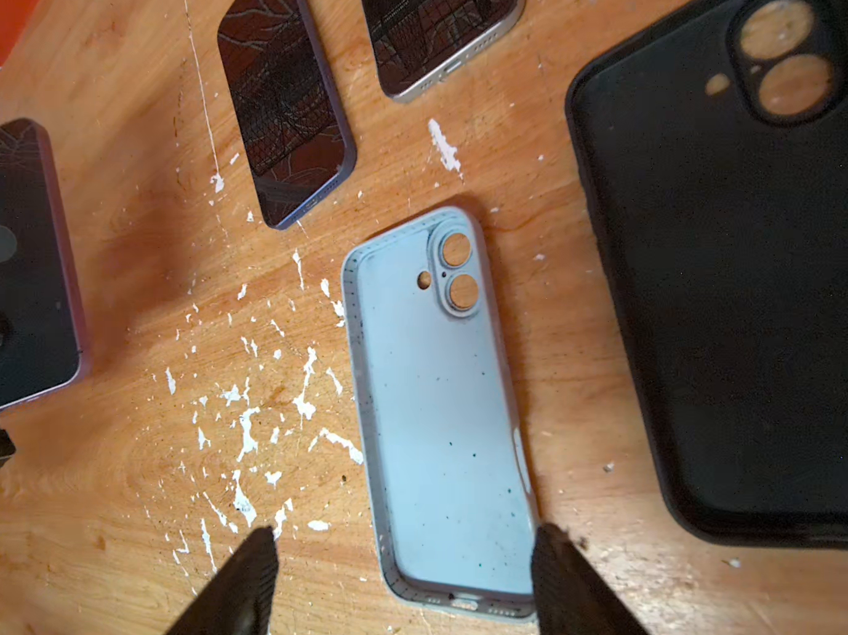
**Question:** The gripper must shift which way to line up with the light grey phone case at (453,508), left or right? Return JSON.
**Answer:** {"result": "right"}

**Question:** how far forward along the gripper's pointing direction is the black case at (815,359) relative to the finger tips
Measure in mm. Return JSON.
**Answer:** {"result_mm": 32}

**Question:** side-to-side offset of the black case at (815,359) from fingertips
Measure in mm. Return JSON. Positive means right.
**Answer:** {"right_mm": 113}

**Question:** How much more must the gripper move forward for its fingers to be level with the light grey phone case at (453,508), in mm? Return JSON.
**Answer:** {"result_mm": 59}

